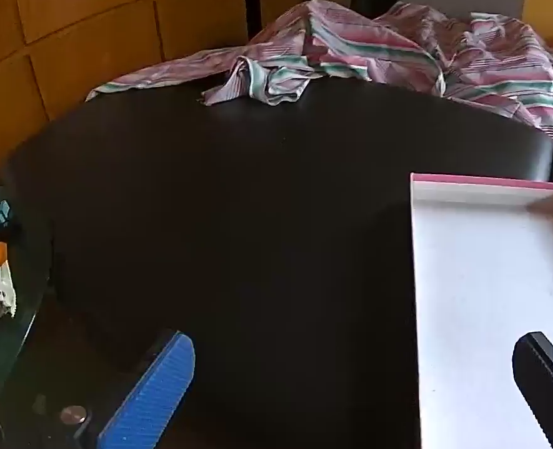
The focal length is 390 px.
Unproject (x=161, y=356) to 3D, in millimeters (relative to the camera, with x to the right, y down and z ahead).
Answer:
(-32, 35, 97)

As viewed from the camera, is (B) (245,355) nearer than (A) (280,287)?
Yes

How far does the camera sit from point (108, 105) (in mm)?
706

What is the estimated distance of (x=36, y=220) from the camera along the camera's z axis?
451 mm

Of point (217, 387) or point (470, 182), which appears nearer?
point (217, 387)

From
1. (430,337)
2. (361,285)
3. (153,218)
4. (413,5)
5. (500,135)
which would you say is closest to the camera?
(430,337)

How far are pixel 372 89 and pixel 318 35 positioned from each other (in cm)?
19.5

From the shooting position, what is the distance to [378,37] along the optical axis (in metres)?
0.70

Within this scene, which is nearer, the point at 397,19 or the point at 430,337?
the point at 430,337

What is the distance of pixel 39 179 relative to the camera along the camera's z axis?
532mm

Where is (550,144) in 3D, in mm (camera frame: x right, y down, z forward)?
(400, -121, 455)

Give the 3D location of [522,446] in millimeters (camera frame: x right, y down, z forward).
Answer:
(148, 146, 177)

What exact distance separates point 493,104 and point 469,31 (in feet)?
1.03

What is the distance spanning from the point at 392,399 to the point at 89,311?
0.28 m

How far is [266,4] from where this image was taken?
1.23m

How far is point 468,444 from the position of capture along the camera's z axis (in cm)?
18.9

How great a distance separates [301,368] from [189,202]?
0.789 ft

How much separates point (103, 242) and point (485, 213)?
40.7 centimetres

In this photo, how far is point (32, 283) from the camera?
1.207 ft

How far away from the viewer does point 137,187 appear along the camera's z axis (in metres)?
0.47

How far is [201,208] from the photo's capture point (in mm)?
419

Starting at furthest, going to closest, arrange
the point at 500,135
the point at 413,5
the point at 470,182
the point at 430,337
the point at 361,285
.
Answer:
the point at 413,5 > the point at 500,135 > the point at 470,182 > the point at 361,285 > the point at 430,337

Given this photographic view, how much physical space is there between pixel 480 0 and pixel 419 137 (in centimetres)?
70.5
